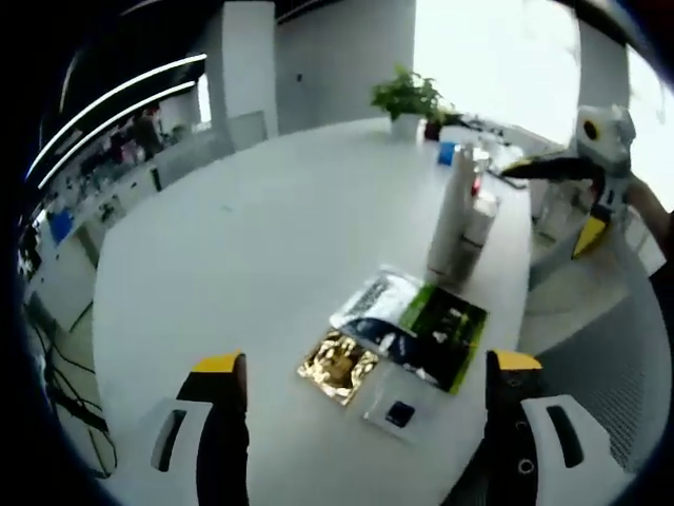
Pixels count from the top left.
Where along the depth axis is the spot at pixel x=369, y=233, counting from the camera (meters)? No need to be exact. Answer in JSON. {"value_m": 0.37}
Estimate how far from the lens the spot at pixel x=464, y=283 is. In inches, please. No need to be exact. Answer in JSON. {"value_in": 11}
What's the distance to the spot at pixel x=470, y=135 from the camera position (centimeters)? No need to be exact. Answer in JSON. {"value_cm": 59}
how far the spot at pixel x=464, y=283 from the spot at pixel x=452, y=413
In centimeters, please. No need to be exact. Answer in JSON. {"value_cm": 18}
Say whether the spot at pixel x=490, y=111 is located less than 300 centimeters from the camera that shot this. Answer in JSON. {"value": true}
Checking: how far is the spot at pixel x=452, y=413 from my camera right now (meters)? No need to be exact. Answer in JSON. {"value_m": 0.16}
